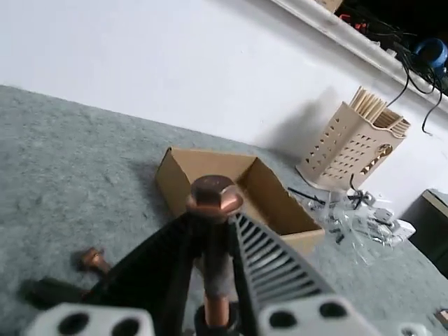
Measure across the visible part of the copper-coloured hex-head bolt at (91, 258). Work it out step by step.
True size ≈ 2.1 cm
Edge pixels: (81, 255), (108, 264)
Size in pixels = sqrt((108 - 81)^2 + (264 - 255)^2) = 28 px
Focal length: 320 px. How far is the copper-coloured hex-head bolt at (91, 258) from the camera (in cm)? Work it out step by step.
Depth = focal length * true size / size in pixels = 320 * 2.1 / 28 = 24.0 cm
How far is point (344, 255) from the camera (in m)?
0.455
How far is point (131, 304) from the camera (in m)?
0.081
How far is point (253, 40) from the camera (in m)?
0.493
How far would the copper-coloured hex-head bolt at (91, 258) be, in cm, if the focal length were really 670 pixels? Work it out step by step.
Depth = focal length * true size / size in pixels = 670 * 2.1 / 28 = 50.2 cm
